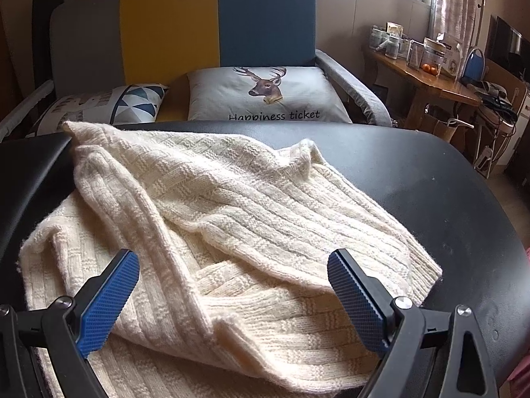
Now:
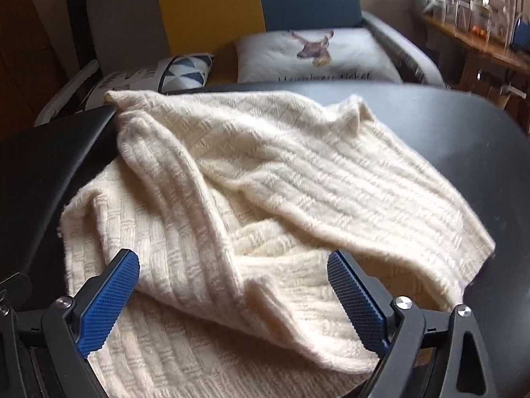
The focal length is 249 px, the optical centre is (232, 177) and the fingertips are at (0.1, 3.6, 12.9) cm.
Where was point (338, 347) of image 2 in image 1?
[303, 372]
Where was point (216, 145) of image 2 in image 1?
[173, 187]
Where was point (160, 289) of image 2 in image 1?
[129, 329]
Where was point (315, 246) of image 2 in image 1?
[272, 285]
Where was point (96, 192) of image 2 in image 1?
[55, 229]
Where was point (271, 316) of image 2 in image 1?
[240, 350]
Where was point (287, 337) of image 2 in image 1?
[256, 368]
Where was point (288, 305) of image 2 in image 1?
[253, 339]
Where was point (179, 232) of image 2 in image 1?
[142, 274]
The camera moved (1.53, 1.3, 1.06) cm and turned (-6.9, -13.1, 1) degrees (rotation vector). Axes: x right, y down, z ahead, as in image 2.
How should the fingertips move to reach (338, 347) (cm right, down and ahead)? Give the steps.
Same point in image 1: (303, 372)
Lens distortion: too large to triangulate
Estimated depth ≈ 12.4 cm
Right of the camera ≈ 7.0 cm
Down from the camera ≈ 11.2 cm
From the fingertips = (right, down, depth) - fingertips = (7.0, 11.2, 12.4) - (0.1, 3.6, 12.9) = (6.9, 7.6, -0.5) cm
If I closed now, would that point be between the fingertips? no
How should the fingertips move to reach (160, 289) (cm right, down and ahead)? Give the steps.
Same point in image 1: (129, 329)
Lens distortion: too large to triangulate
Estimated depth ≈ 16.5 cm
Right of the camera ≈ -5.3 cm
Down from the camera ≈ 8.3 cm
From the fingertips = (right, down, depth) - fingertips = (-5.3, 8.3, 16.5) - (0.1, 3.6, 12.9) = (-5.4, 4.7, 3.6) cm
If I closed now, would that point be between the fingertips? no
